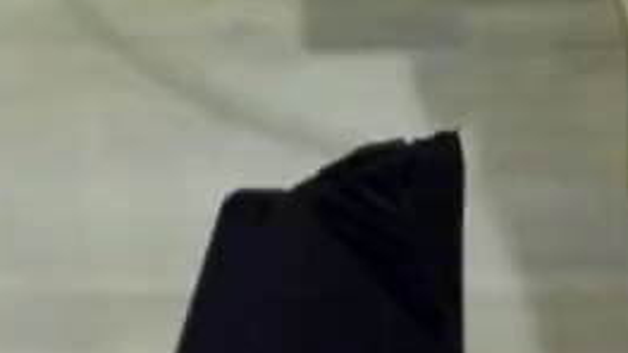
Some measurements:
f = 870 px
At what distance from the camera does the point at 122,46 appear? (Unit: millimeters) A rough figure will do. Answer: Close to 309 millimeters.
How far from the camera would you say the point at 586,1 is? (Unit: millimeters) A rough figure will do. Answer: Looks like 281 millimeters.
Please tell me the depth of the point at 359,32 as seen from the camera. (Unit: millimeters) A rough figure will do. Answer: That's 297 millimeters.
